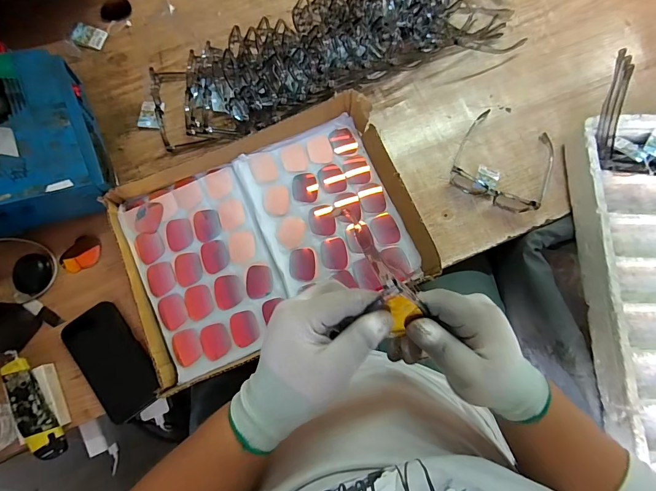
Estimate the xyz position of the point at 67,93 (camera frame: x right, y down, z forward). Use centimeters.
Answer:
(-38.0, -22.1, 51.9)

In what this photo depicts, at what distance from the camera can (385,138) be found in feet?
1.98

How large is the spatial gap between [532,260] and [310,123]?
1.356ft

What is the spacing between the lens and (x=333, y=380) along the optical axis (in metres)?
0.26

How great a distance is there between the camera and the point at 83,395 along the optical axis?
1.670ft

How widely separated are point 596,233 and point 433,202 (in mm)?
233

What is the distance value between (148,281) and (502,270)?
0.58 meters

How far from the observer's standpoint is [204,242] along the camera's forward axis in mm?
545

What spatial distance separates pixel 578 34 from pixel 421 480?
77.5 cm

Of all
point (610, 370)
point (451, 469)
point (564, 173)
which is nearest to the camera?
point (451, 469)

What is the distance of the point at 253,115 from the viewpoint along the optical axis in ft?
1.81

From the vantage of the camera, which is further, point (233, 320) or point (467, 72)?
point (467, 72)

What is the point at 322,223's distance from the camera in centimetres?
55.5

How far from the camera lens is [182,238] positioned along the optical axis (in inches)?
21.47

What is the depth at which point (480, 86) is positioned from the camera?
62.9 centimetres

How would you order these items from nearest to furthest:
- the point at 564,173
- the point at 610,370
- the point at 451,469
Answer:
the point at 451,469, the point at 610,370, the point at 564,173

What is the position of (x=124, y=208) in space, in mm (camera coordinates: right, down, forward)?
(-321, -59, 564)

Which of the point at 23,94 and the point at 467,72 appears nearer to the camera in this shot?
the point at 23,94

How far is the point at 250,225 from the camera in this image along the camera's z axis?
555mm

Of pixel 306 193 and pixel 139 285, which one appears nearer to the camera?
pixel 139 285

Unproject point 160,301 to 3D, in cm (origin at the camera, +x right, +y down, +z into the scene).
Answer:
(-25.1, 8.3, 53.4)

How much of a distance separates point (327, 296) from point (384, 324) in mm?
48

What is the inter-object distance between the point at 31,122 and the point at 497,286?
0.77 m
